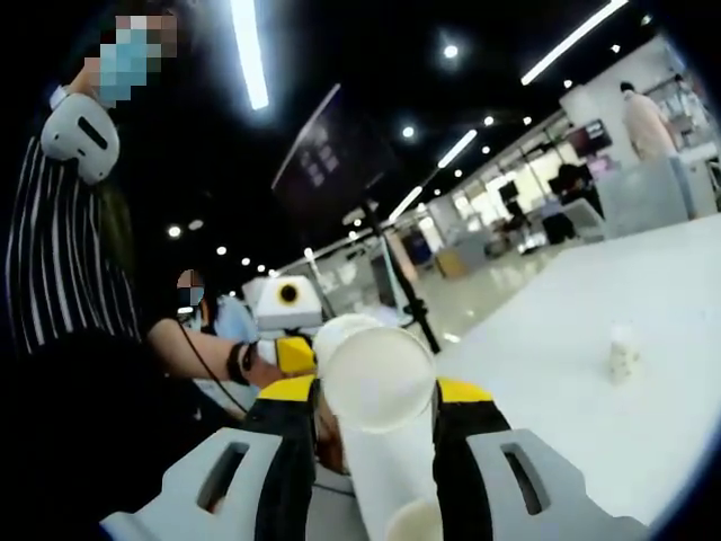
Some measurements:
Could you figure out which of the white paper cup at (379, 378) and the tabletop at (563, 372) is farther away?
the tabletop
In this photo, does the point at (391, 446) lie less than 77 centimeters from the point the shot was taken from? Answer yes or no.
yes
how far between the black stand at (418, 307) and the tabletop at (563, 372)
about 56 centimeters
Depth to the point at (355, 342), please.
about 10 centimeters
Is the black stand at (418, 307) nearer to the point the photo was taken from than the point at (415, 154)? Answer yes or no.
yes
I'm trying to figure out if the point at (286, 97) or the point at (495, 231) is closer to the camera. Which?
the point at (286, 97)
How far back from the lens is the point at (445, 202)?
about 511 centimeters
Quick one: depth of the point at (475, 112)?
about 305 centimeters
